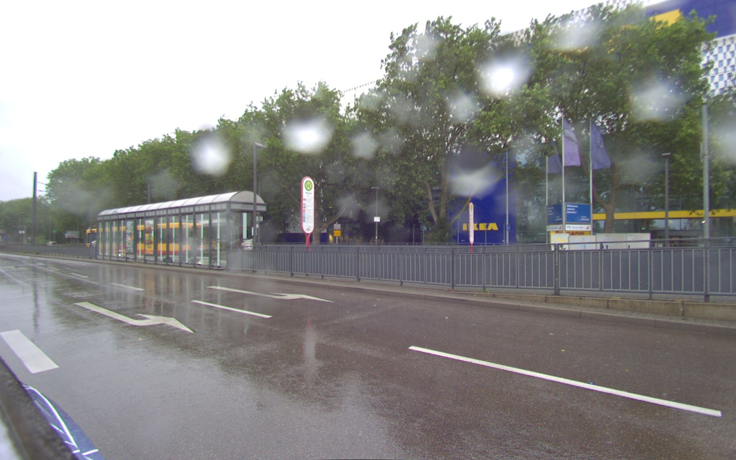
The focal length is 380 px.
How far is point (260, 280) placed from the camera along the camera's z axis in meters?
12.2

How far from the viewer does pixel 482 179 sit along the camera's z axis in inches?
1253

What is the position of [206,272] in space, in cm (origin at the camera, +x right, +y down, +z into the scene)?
(-607, 167, 1495)

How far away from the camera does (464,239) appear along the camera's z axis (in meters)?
61.3

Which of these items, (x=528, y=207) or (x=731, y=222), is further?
(x=528, y=207)

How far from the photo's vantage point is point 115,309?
8.04 metres

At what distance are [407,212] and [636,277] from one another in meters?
47.4

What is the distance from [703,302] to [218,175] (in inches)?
1819

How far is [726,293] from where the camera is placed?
572cm

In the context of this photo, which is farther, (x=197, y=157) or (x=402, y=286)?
(x=197, y=157)

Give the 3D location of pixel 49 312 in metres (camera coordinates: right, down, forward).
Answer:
(-6.37, 1.67, 7.78)

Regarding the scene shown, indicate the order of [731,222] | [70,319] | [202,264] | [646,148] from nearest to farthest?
[70,319]
[202,264]
[646,148]
[731,222]

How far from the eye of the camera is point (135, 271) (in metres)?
17.7

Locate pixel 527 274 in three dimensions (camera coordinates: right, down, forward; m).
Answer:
(3.24, 0.87, 7.51)

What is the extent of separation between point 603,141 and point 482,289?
2939 centimetres

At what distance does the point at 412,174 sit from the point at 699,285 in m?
25.6

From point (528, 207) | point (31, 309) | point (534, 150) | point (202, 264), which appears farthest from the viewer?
point (528, 207)

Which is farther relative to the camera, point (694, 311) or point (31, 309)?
point (31, 309)

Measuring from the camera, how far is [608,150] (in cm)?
3648

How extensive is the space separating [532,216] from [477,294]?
170 feet

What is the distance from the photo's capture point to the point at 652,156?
2868 centimetres

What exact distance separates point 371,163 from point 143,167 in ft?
134

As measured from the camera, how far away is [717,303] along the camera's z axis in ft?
18.6
